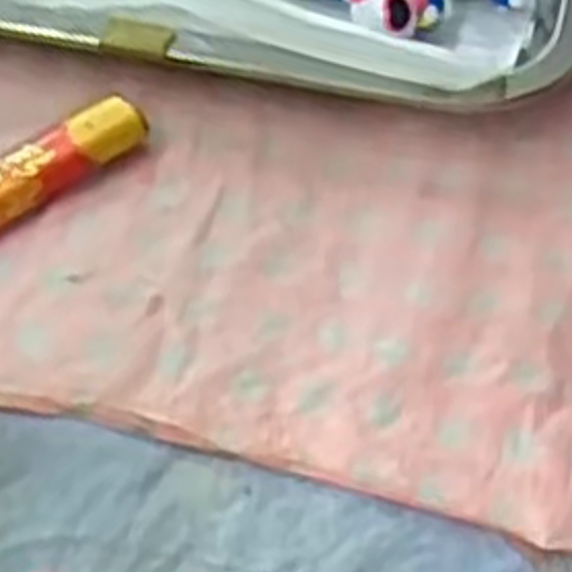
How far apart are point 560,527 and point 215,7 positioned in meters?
0.191

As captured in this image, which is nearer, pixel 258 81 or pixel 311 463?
pixel 311 463

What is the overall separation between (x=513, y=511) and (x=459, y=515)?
13 millimetres

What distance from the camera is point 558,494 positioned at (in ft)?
1.103

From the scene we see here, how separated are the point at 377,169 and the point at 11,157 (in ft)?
0.352

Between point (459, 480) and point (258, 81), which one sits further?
point (258, 81)

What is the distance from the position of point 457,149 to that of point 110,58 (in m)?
0.113

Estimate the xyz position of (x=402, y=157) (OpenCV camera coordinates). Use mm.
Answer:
(35, -39, 406)

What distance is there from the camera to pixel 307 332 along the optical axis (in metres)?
0.373

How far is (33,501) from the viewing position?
1.128 ft

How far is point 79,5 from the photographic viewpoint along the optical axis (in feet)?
1.416

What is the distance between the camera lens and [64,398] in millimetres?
360

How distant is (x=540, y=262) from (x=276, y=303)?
0.077m

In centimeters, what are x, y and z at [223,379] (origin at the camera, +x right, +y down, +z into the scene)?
(-1.6, 2.5, 36.3)

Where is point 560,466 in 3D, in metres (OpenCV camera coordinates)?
(0.070, 0.046, 0.341)

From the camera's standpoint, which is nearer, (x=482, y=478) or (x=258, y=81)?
(x=482, y=478)

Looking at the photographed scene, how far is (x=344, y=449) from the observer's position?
1.142 ft

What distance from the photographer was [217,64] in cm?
41.9

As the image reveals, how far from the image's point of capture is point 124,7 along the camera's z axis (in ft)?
1.400

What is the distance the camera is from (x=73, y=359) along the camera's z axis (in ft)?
1.208

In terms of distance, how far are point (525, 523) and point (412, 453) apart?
3.4cm
